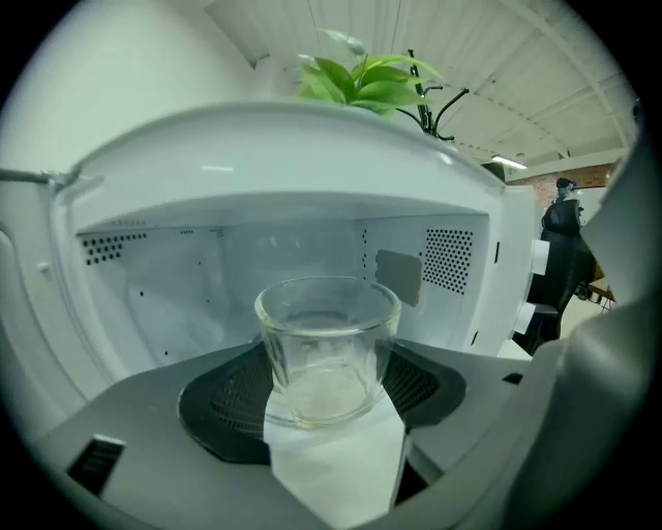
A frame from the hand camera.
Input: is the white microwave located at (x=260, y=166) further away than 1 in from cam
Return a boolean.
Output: True
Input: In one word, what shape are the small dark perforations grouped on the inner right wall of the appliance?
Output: Round
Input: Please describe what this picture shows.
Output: A wide-angle gripper camera view shows a clear glass cup in front of an open white microwave, with a green-leaved plant above it and a dark chair in the background to the right.
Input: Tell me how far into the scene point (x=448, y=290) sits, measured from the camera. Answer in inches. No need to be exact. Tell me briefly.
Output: Somewhere near 6 in.
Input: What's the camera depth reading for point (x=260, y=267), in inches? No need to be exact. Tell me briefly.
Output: Estimated at 12 in.
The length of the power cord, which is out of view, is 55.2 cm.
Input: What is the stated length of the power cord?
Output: The stated length of the power cord is 55.2 cm.
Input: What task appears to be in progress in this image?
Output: Moving a cup at a microwave
